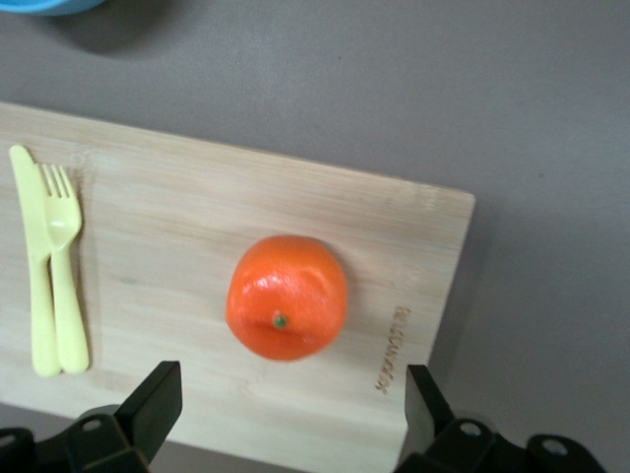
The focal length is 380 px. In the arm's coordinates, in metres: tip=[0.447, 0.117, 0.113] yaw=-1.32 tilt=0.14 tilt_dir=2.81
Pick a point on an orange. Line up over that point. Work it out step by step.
Orange: at (287, 296)
Spot straight below the gripper: (307, 329)
Gap right in the image ~ -0.010 m
Gap up in the image ~ 0.021 m
Image right, in the arm's axes = (cos(yaw), sin(yaw)) = (cos(-1.32), sin(-1.32)) = (0.248, -0.969)
Image up, in the arm's axes = (-sin(yaw), cos(yaw)) = (0.969, 0.248)
Move = gap right * image right + gap up * image up = -0.010 * (0.248, -0.969) + 0.021 * (0.969, 0.248) = (0.018, 0.015) m
Target = tip + move = (0.447, 0.117) + (0.018, 0.015) = (0.465, 0.132) m
Length of the move = sqrt(0.018**2 + 0.015**2) = 0.023 m
Lined up before the move (within 0.02 m)? 0.023 >= 0.02, so no
